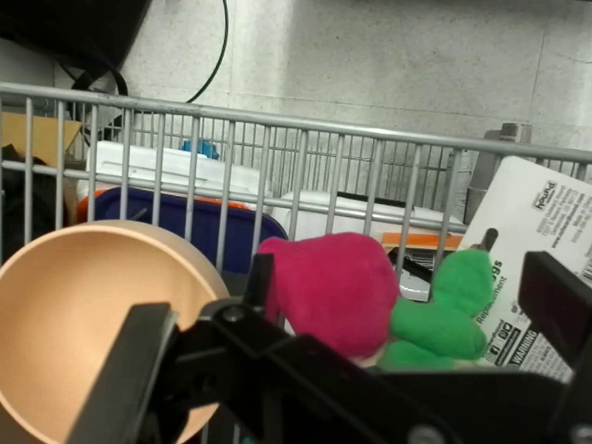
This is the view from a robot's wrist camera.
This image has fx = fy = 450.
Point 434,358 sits 20 cm from the camera.
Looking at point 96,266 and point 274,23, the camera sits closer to point 96,266.
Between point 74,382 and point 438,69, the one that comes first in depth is point 74,382.
